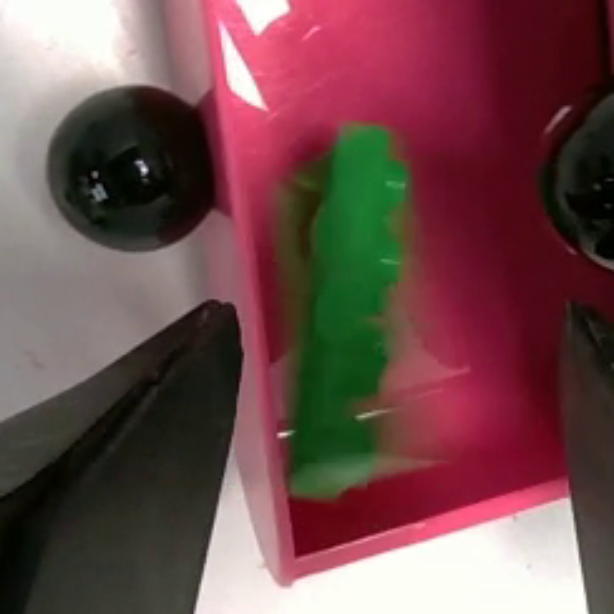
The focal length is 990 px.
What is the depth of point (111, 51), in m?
0.204
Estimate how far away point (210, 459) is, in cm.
13.5
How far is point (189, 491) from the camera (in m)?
0.124
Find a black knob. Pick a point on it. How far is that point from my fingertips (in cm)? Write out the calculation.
Where the fingertips would meet: at (396, 326), depth: about 14.9 cm
Black knob: at (127, 157), depth: about 16.8 cm
Ahead = object depth - fingertip depth = 16.8 - 14.9 = 1.9 cm
Right of the fingertips: about -4.7 cm
Down from the fingertips: about -2.7 cm
Straight-line distance = sqrt(ahead^2 + right^2 + down^2) = sqrt(1.9^2 + (-4.7)^2 + (-2.7)^2) = 5.7 cm
